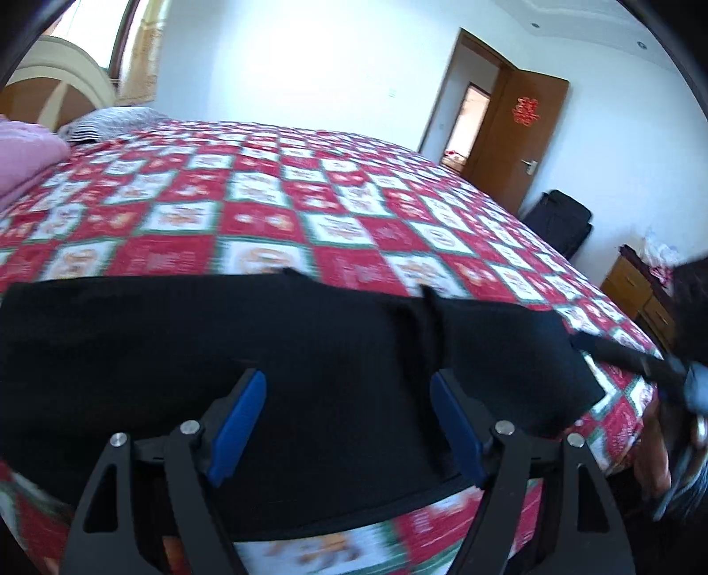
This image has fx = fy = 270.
(1) How long would a straight line from the open brown door near 522,133 to point 481,133 be, in cm? No need to be exact. Leave out the unit.
Solution: 58
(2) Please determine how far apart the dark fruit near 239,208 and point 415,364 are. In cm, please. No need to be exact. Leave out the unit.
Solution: no dark fruit visible
(3) Where in the image can you see a bed?
Solution: 354,230
